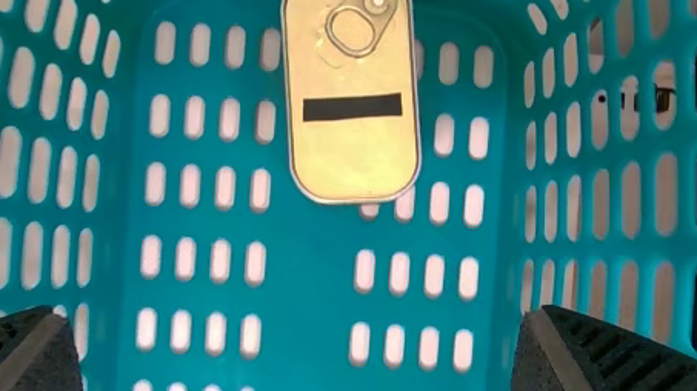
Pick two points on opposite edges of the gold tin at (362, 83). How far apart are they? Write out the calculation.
Physical span: about 5.5 cm
Edges: (287, 88), (414, 81)
Span in the image = sqrt((414 - 287)^2 + (88 - 81)^2) = 127 px
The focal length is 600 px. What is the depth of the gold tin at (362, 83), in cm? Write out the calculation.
Depth = focal length * physical span / span in the image = 600 * 5.5 / 127 = 26.0 cm
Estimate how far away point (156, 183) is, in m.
0.303
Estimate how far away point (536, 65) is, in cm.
28.2
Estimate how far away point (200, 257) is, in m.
0.305
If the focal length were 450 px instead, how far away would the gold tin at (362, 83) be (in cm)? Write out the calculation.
Depth = focal length * physical span / span in the image = 450 * 5.5 / 127 = 19.5 cm
